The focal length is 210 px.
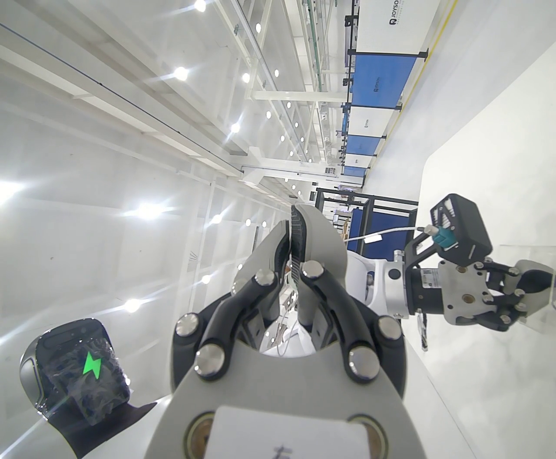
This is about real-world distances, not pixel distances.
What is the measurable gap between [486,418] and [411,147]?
153.87 inches

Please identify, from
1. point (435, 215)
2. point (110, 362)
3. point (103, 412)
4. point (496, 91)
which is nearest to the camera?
point (435, 215)

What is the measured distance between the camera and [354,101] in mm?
4427

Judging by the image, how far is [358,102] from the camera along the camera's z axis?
4.457 m

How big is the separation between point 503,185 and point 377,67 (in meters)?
4.233

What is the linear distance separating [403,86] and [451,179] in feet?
14.714

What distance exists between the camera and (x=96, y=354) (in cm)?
44.0

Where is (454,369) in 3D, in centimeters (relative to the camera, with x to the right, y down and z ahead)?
(31.3, 27.2, 35.6)

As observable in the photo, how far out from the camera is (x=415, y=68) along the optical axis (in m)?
3.330

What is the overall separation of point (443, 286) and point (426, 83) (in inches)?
154.70

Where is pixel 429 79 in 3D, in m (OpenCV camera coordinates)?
(2.095, -2.032, 2.824)

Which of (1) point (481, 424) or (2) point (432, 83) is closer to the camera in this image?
(1) point (481, 424)

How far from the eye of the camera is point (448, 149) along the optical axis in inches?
21.37

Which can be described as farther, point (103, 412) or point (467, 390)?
point (103, 412)

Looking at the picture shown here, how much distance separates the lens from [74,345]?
416mm

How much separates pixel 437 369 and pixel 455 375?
0.069 meters

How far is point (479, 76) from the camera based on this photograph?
5.310ft

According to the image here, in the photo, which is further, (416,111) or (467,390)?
(416,111)

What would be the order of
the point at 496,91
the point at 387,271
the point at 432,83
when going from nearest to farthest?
1. the point at 387,271
2. the point at 496,91
3. the point at 432,83

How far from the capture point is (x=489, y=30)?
1464mm

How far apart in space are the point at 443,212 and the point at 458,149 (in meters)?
0.412

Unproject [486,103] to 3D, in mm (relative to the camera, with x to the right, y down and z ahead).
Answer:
(1595, -928, 1510)

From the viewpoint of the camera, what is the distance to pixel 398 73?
3513mm
